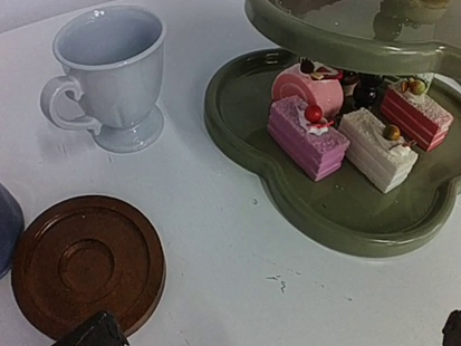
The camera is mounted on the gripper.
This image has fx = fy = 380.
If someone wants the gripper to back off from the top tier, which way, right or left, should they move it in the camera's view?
Left
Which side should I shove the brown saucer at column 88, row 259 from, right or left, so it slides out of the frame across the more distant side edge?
Left
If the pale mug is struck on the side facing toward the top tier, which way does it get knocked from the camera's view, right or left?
Left
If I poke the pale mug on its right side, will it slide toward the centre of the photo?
No
